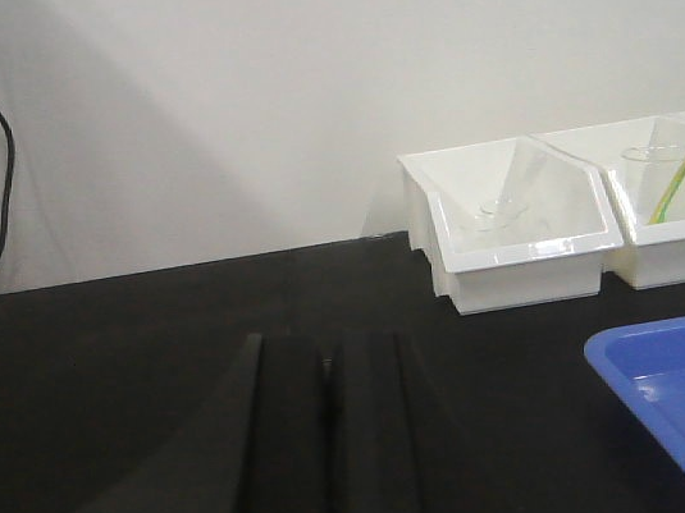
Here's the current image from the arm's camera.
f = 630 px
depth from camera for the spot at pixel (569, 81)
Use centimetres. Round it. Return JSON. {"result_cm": 79}
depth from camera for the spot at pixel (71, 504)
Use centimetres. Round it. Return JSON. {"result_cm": 43}
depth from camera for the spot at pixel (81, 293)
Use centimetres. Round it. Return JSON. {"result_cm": 79}
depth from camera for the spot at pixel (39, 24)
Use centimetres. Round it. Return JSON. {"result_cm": 73}
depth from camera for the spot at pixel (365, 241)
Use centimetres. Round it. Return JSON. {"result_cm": 82}
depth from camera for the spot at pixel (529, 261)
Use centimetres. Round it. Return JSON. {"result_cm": 55}
